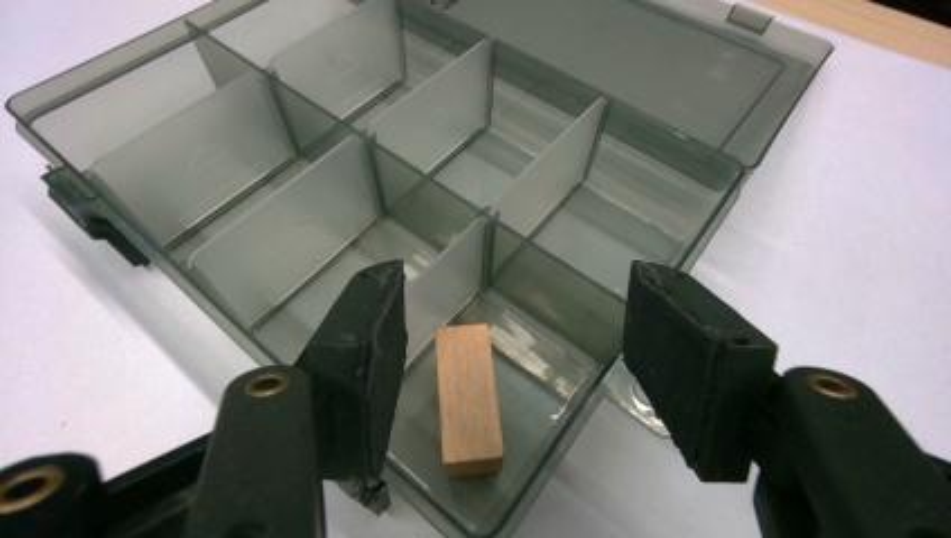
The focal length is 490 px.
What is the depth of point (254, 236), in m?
0.13
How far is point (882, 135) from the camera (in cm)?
21.2
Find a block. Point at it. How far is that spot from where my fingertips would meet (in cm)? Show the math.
Where the fingertips would meet: pixel (513, 296), depth ≈ 11.2 cm
Block: pixel (467, 400), depth ≈ 11.5 cm
Forward = object depth - fingertip depth = 11.5 - 11.2 = 0.3 cm
Right of the fingertips ≈ -1.0 cm
Down from the fingertips ≈ 2.5 cm
Total distance = √(forward² + right² + down²) = √(0.3² + (-1.0)² + 2.5²) = 2.7 cm
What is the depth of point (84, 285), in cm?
16.5
